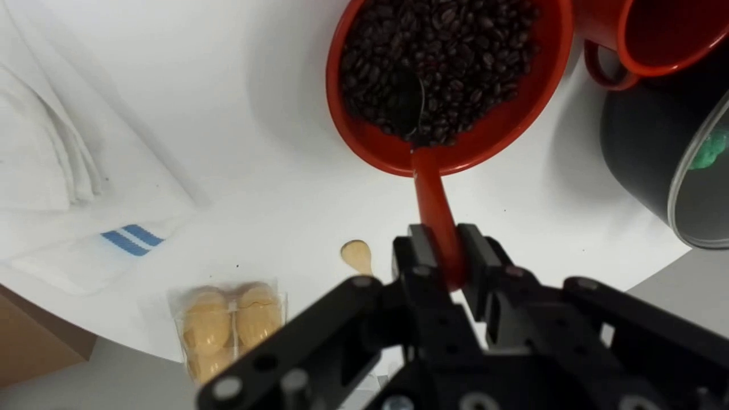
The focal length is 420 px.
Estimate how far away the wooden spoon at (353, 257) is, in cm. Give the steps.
True span: about 2.9 cm
Edge pixels: (342, 258), (371, 257)
Span in the image = sqrt((371 - 342)^2 + (258 - 257)^2) = 29 px
Depth = focal length * true span / span in the image = 420 * 2.9 / 29 = 42.0 cm
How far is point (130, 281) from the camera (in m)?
0.389
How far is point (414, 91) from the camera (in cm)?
29.6
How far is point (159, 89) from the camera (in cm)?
28.6
